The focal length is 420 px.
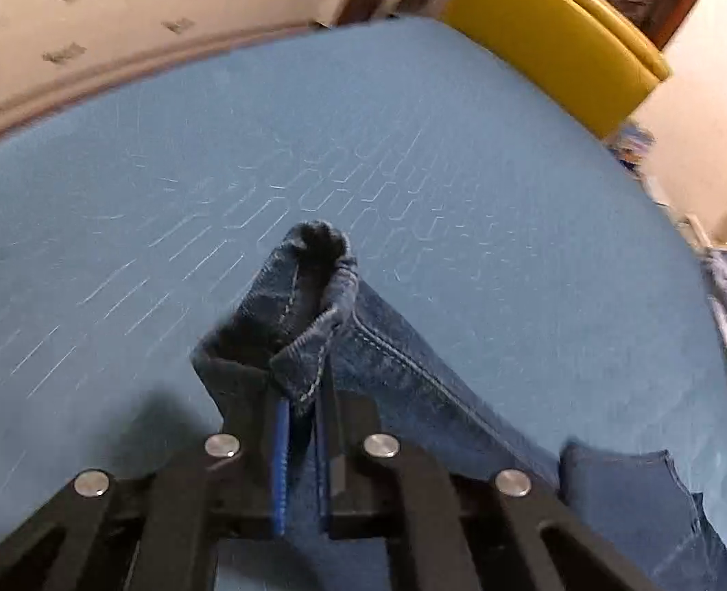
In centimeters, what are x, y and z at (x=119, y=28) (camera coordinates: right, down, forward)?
(-77.5, -87.0, 100.5)

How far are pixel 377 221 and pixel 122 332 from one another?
253mm

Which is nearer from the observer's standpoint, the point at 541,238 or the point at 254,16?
the point at 541,238

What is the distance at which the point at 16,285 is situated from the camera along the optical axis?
0.201m

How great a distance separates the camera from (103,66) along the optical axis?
41.97 inches

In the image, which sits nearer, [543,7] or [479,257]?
[479,257]

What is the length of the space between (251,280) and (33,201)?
0.586 feet

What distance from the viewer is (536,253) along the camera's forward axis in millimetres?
523

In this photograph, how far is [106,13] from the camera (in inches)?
35.87

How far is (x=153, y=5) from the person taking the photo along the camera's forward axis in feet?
3.460

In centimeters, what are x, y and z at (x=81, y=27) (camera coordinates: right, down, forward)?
(-82.8, -80.1, 86.5)

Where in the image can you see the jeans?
(307, 303)

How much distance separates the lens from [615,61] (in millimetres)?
1138

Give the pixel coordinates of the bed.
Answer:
[88, 234]

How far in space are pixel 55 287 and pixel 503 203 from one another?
0.533m

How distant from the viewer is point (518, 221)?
1.804 ft

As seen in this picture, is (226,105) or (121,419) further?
(226,105)

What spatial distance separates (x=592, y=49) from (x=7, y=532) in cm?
173.8

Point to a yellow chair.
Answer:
(554,29)

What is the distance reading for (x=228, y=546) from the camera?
0.192 m
